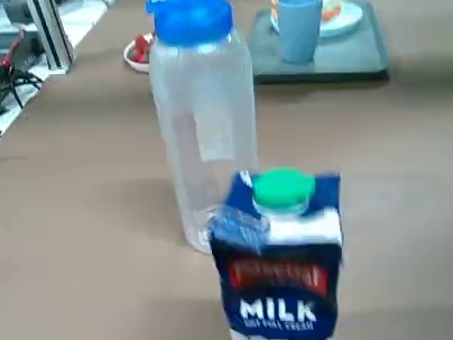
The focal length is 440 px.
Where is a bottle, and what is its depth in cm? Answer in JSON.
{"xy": [204, 127], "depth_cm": 38.2}
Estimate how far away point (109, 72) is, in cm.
87.5
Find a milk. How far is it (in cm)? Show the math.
Position in the image: (280, 295)
Edge pixels: (220, 288), (338, 288)
Apparent size = 338 - 220 = 118 px
Actual size: about 7.0 cm
Depth = focal length * actual size / apparent size = 440 * 7.0 / 118 = 26.1 cm
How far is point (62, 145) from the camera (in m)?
0.69
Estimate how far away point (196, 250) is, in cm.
49.4
